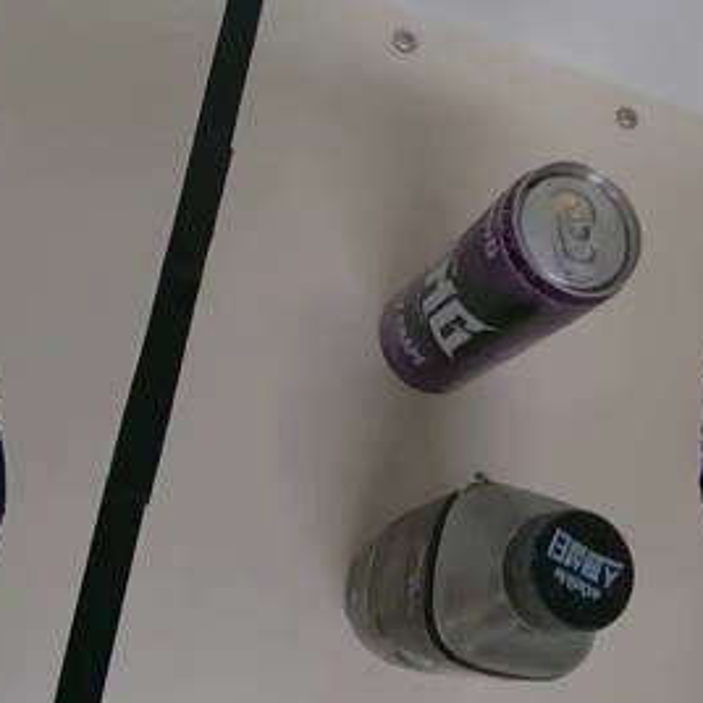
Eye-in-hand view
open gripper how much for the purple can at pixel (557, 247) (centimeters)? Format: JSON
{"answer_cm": 5.1}
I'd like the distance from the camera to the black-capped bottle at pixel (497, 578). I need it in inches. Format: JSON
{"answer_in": 13.4}
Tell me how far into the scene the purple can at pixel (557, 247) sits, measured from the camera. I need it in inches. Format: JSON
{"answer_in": 15.0}
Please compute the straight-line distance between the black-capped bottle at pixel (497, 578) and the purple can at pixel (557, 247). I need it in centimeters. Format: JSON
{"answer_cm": 12.1}
